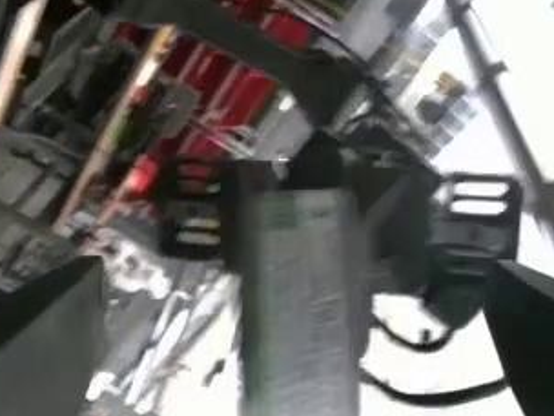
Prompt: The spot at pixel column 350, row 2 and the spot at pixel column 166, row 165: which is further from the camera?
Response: spot at pixel column 350, row 2

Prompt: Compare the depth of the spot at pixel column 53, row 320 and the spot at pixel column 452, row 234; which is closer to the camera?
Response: spot at pixel column 53, row 320

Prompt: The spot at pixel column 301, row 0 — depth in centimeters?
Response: 423

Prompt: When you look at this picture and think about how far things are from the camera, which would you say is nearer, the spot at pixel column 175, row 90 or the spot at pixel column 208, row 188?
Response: spot at pixel column 208, row 188

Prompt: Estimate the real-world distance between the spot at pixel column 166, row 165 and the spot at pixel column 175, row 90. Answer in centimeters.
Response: 346

